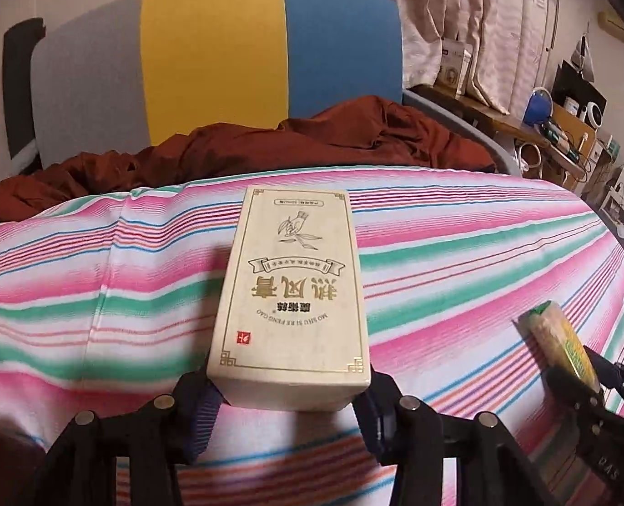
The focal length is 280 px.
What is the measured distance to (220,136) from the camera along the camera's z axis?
0.25 meters

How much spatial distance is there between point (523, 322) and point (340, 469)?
0.17 m

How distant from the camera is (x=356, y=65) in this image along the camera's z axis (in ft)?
2.21

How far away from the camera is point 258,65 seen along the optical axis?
595 millimetres

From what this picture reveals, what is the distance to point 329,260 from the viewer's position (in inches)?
4.40

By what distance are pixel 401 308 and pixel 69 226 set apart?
0.925 ft

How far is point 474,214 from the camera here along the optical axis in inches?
10.28

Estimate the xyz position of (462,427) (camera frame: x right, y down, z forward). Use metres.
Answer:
(0.048, 0.052, 0.064)

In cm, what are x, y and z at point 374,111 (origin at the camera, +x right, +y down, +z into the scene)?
(11.0, -24.2, 42.6)

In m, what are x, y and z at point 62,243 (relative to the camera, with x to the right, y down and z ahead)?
(-0.212, -0.014, 0.169)

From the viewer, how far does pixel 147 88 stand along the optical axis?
1.740 feet

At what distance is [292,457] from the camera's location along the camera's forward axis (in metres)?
0.10

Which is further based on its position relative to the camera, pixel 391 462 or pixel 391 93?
pixel 391 93

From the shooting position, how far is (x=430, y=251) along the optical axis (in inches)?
8.20

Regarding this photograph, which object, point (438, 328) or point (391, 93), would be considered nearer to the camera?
point (438, 328)

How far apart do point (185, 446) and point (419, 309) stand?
153 millimetres

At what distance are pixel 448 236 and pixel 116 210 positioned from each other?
291 mm

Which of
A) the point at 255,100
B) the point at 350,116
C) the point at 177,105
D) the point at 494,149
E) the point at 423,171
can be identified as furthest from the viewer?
the point at 255,100

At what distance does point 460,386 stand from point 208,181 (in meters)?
0.26

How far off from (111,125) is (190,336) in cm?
72.7

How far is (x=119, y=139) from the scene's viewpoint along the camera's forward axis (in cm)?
57.5

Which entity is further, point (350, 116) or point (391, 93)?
point (391, 93)

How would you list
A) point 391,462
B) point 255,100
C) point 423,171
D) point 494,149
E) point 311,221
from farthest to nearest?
point 255,100, point 494,149, point 423,171, point 311,221, point 391,462
